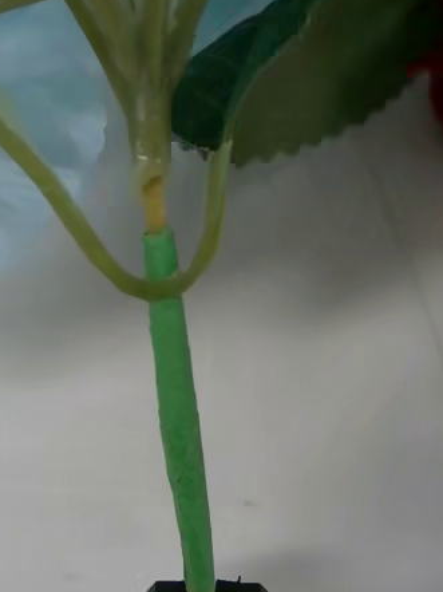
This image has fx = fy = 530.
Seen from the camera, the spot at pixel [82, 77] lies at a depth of 5 inches.
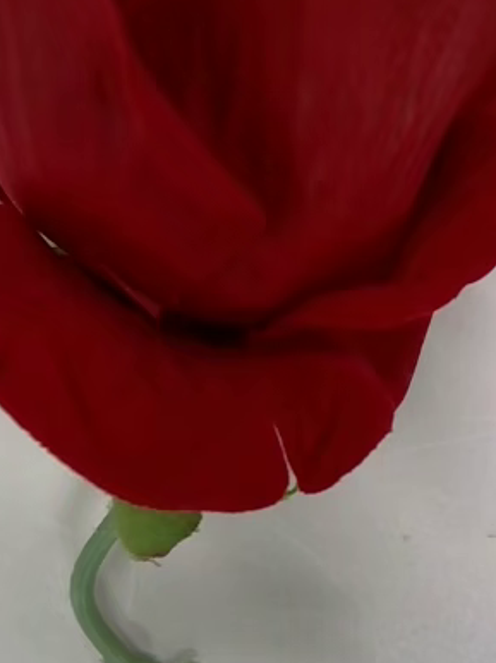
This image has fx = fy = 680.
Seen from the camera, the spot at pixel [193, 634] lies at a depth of 5 inches.
